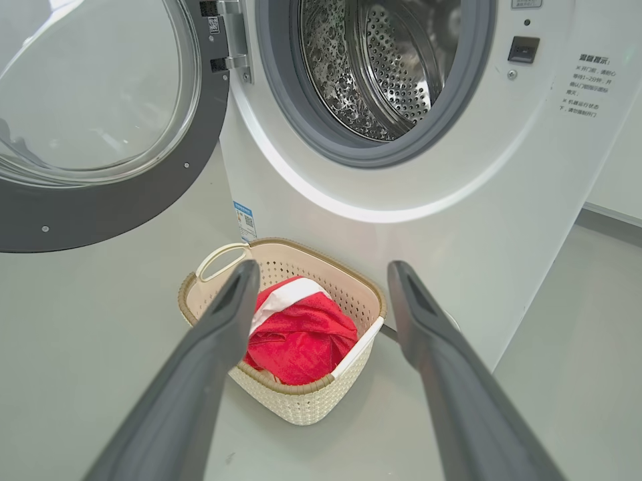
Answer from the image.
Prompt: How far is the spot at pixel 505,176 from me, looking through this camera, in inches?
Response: 13.5 in.

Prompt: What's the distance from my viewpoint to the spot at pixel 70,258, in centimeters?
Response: 76.8 cm.

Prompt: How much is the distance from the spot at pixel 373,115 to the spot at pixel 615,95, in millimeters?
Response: 251 mm.

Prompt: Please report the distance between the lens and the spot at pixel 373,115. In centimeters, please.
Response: 44.9 cm.

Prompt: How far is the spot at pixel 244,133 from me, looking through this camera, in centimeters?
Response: 57.0 cm.

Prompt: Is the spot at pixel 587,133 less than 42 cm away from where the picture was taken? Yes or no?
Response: Yes.

